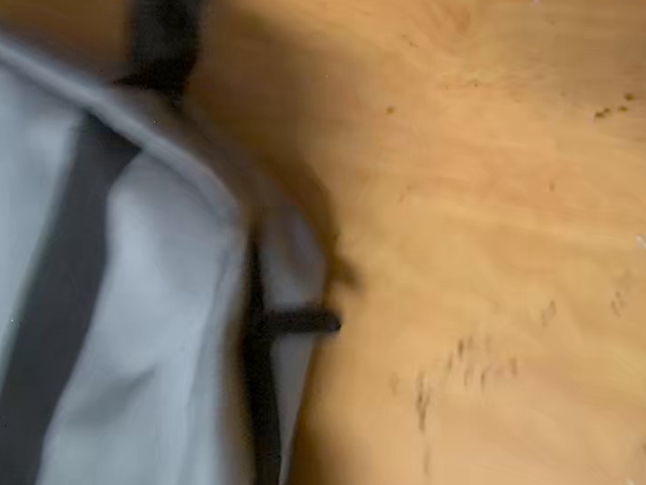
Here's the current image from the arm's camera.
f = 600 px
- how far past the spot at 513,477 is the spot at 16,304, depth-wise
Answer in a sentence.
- Subtracting the depth of the spot at 513,477 from that of the spot at 16,304 gives 36 mm.
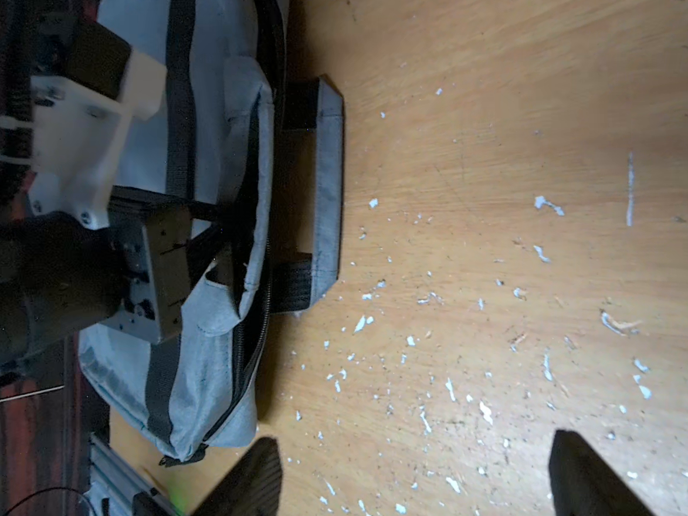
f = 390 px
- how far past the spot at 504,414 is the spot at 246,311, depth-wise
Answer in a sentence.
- Subtracting the depth of the spot at 504,414 from that of the spot at 246,311 gives 87 mm.
